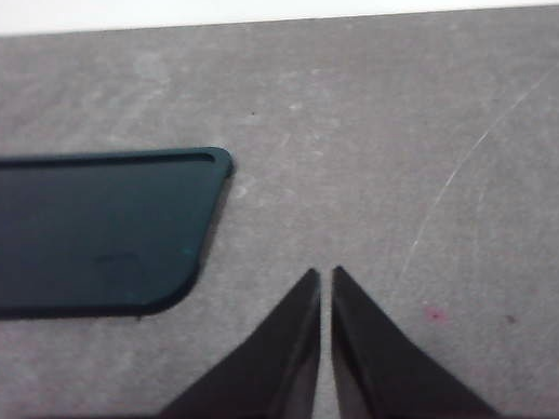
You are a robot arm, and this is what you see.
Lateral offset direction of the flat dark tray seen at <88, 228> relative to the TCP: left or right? Left.
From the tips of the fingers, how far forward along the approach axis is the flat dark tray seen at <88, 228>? Roughly 18.6 centimetres.
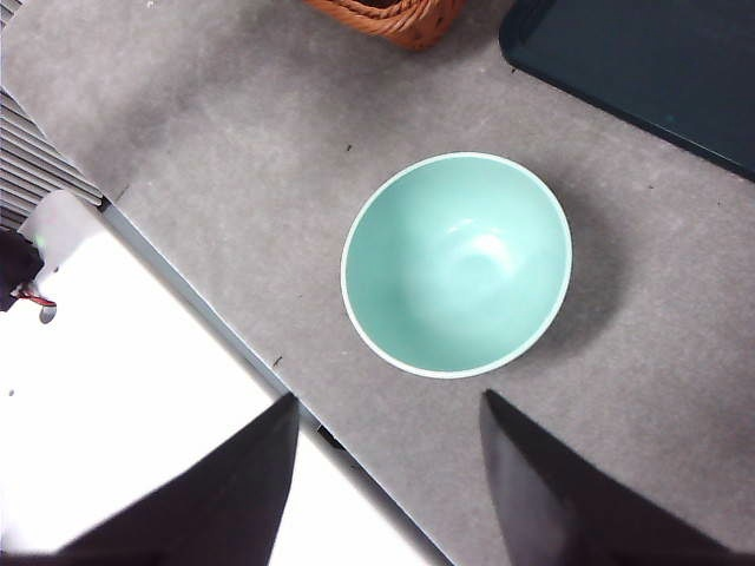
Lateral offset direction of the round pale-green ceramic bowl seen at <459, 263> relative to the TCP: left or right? Right.
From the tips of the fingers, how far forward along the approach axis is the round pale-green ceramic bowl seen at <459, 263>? Roughly 20.1 centimetres.
